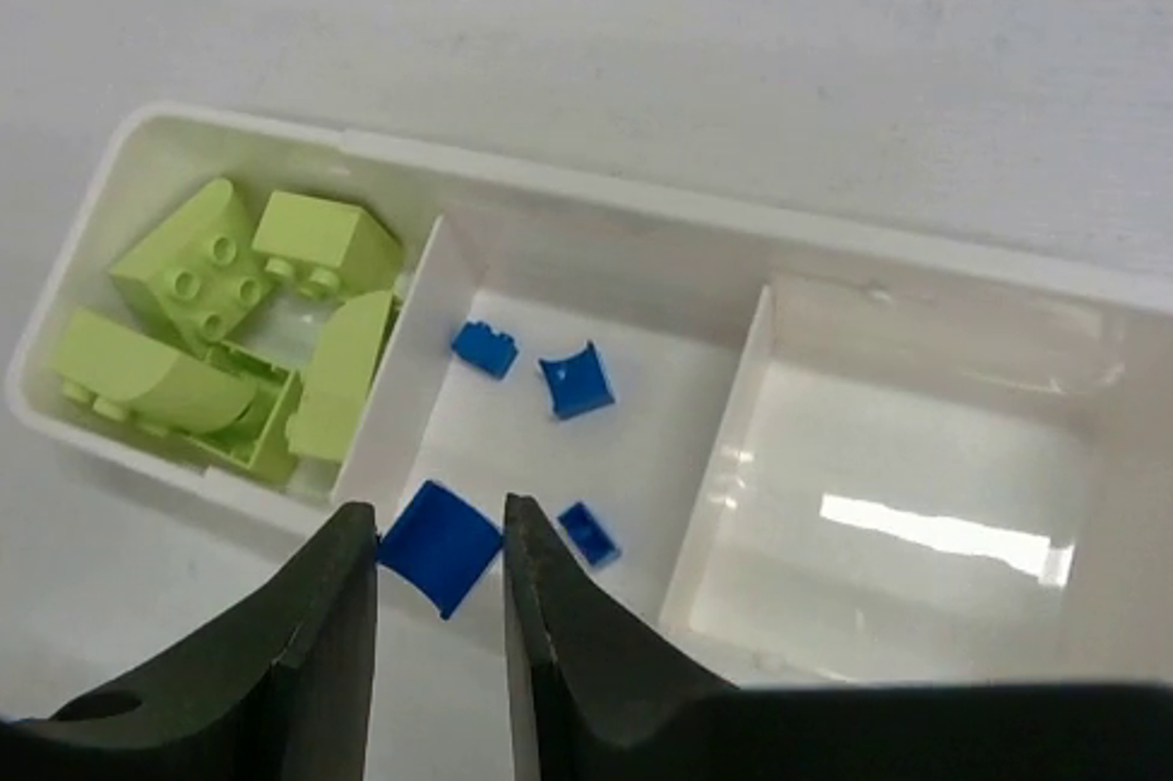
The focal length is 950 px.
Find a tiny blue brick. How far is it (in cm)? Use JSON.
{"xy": [441, 541], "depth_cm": 15.9}
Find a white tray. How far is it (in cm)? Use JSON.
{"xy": [890, 452], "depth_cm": 23.4}
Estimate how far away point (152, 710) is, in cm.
7.1
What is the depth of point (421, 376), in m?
0.26
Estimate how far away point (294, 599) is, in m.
0.10
